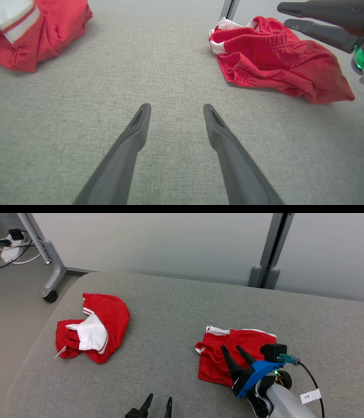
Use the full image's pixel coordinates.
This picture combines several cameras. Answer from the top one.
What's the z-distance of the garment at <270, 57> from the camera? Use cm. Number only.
16.8
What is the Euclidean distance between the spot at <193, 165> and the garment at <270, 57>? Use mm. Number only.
155
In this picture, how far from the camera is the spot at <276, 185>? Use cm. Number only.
11.5
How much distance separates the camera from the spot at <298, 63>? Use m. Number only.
0.169
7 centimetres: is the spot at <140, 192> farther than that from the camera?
Yes.
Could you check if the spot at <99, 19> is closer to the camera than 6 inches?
No.
